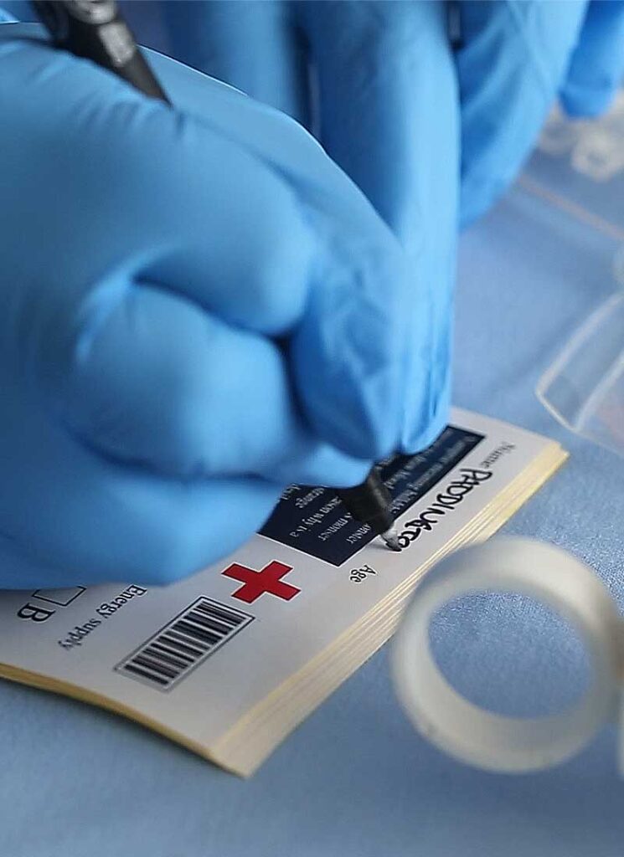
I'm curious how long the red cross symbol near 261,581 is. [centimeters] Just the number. 1.4
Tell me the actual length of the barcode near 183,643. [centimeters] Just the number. 2.1
